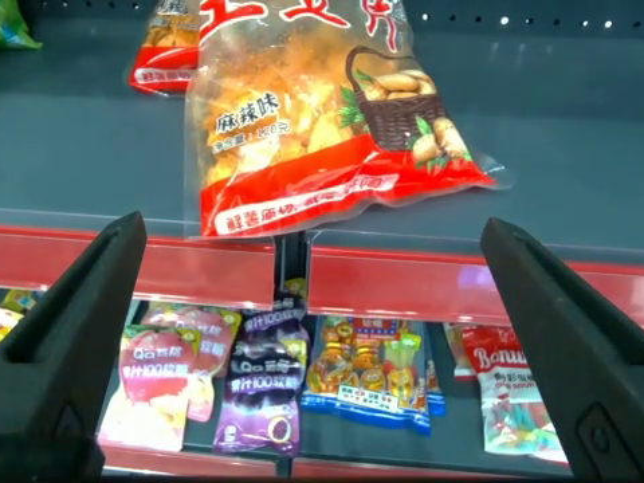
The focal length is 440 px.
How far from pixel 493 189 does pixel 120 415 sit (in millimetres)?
492

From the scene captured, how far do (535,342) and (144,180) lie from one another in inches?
9.73

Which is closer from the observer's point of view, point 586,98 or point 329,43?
point 329,43

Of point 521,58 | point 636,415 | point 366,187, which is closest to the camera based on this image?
point 636,415

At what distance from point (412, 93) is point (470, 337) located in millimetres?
437

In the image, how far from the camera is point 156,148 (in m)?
0.299

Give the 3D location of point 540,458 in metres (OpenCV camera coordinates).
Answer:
(0.251, 0.252, 0.521)

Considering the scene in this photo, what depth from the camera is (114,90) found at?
0.348 m

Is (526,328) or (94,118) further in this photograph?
(94,118)

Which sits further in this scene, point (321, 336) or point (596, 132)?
point (321, 336)

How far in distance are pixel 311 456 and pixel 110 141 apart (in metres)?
0.404

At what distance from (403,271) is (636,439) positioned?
17.0 cm

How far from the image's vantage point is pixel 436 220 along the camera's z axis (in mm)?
258

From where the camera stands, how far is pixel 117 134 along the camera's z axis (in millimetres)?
309

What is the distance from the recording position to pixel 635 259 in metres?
0.257

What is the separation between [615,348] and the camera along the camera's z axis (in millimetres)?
86

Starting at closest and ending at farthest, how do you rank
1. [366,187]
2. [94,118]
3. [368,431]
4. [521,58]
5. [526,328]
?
[526,328] → [366,187] → [94,118] → [521,58] → [368,431]

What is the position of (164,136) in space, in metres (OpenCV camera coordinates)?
(-0.116, -0.077, 0.310)

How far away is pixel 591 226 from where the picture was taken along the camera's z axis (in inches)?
10.50

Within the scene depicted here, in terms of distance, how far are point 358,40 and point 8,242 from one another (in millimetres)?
243

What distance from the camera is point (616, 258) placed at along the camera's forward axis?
10.09 inches

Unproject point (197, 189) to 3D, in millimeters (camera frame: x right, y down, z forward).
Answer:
(-69, -28, 236)

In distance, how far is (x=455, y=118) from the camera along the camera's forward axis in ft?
1.092
